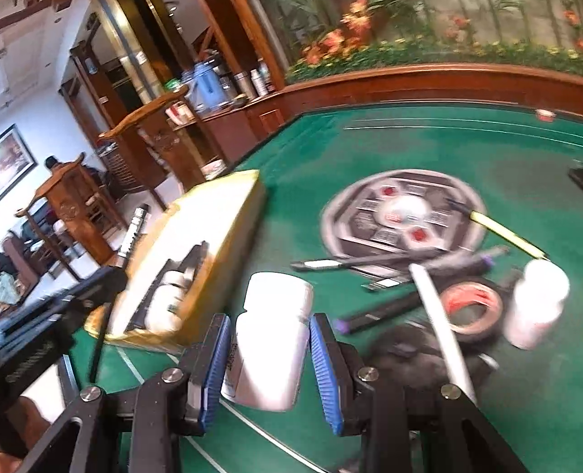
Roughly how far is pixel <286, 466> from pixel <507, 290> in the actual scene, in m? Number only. 0.22
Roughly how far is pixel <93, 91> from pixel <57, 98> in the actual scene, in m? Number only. 1.57
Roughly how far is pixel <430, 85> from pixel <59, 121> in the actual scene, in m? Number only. 5.29
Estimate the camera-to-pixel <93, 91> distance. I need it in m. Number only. 2.65
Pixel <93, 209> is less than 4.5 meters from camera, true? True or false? True.
